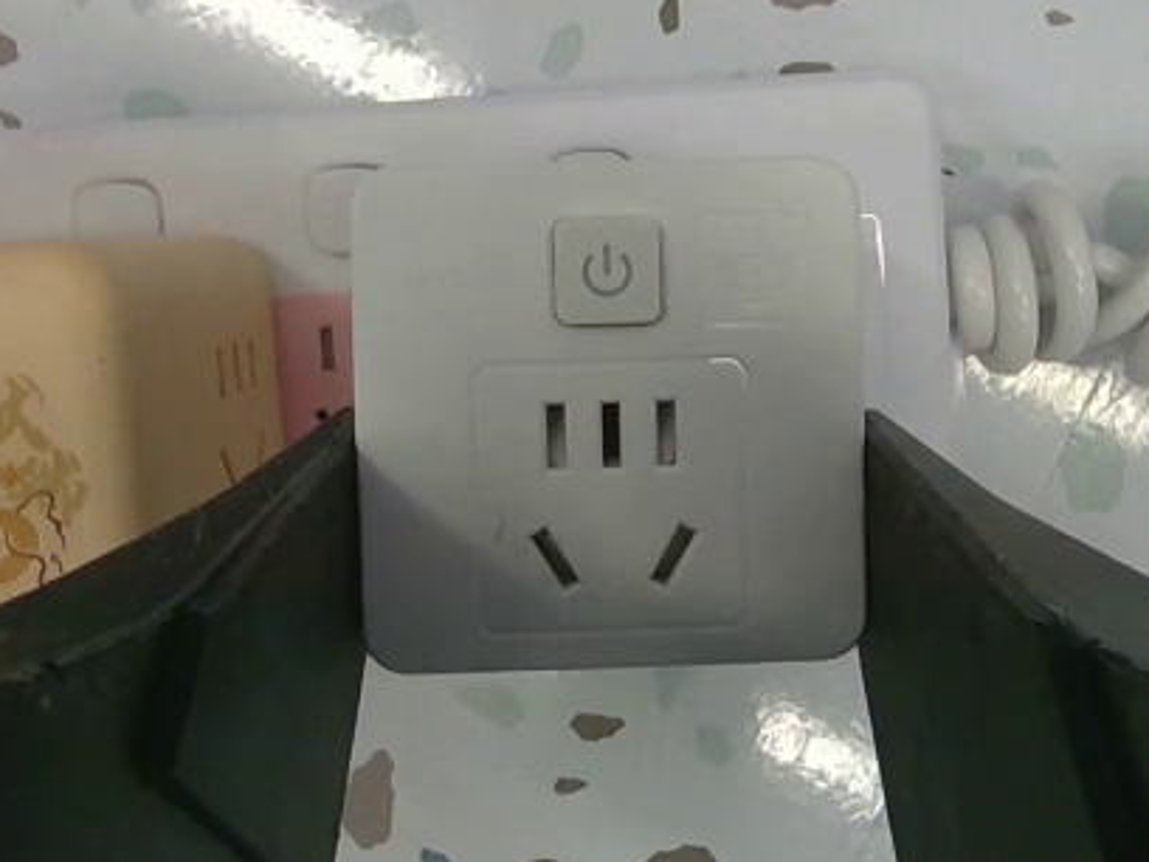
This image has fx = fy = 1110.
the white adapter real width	0.057 m
